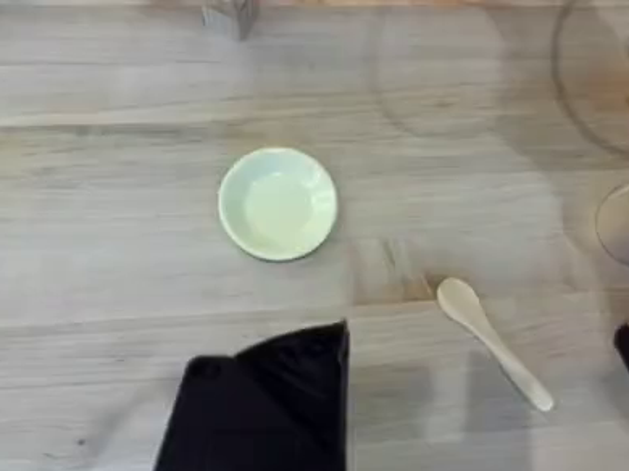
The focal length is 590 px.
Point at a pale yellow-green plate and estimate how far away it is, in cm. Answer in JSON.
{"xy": [279, 199], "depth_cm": 40.5}
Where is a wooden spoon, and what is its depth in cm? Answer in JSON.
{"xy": [455, 295], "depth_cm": 40.4}
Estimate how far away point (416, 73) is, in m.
0.439
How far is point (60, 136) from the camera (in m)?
0.401
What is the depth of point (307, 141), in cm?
42.0
